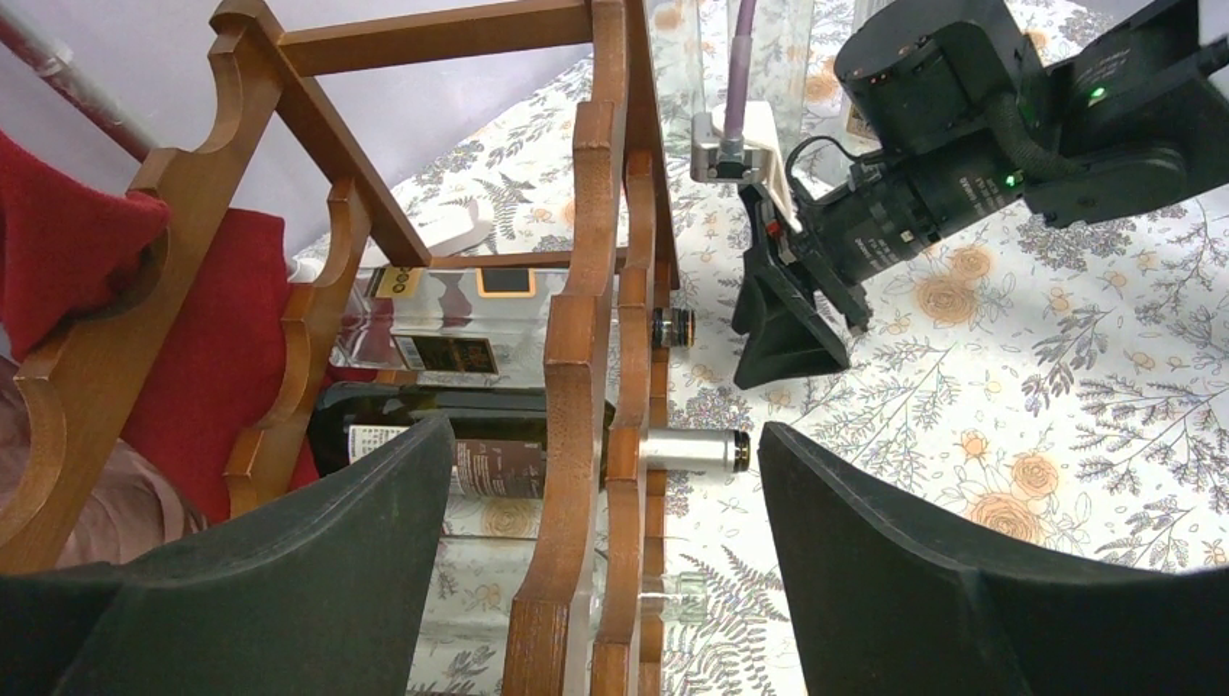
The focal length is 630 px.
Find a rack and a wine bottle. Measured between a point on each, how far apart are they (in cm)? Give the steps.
Rack: at (267, 58), depth ≈ 34.1 cm
Wine bottle: at (441, 322), depth ≈ 43.9 cm
Offset across the image ≈ 15.7 cm
Depth offset = 43.9 − 34.1 = 9.8 cm
Straight-line distance = √(offset across the image² + depth offset²) = √(15.7² + 9.8²) = 18.5 cm
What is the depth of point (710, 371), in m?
0.477
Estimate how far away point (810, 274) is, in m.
0.364
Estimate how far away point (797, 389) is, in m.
0.457
